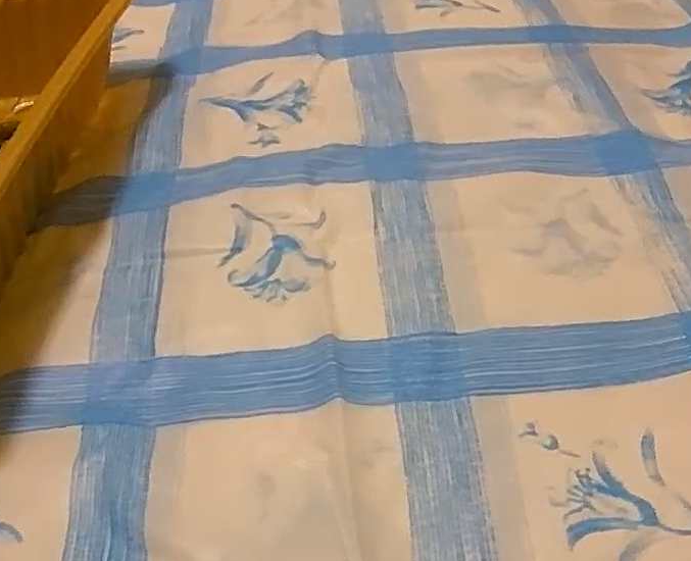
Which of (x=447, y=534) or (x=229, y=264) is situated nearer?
(x=447, y=534)

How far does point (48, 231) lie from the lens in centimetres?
32.5

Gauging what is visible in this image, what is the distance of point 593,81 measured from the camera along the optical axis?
0.385 meters

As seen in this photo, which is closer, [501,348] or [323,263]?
[501,348]

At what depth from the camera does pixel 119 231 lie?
32.0 cm

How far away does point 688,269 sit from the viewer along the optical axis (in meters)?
0.284

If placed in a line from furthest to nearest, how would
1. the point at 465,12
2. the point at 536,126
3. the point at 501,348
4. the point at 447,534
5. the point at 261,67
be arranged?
the point at 465,12
the point at 261,67
the point at 536,126
the point at 501,348
the point at 447,534

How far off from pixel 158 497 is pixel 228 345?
2.54 inches

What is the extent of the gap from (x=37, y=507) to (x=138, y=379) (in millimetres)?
59

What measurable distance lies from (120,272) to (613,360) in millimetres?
193

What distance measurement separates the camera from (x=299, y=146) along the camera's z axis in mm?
353

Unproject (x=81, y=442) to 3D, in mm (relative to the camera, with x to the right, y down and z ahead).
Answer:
(-89, 53, 242)

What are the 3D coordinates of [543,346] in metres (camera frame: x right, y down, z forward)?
(0.070, 0.022, 0.261)

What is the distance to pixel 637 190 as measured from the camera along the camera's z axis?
0.320 metres

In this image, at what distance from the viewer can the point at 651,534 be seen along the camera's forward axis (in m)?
0.205

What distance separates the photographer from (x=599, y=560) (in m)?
0.202

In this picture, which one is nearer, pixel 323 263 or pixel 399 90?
pixel 323 263

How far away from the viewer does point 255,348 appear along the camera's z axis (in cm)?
26.9

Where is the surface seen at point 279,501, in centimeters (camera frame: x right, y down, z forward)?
(-2.0, 6.7, 22.3)

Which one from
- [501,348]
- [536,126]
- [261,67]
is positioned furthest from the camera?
[261,67]

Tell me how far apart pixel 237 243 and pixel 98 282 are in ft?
0.192

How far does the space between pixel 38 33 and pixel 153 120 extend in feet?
0.312

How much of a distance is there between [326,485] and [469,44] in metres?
0.284
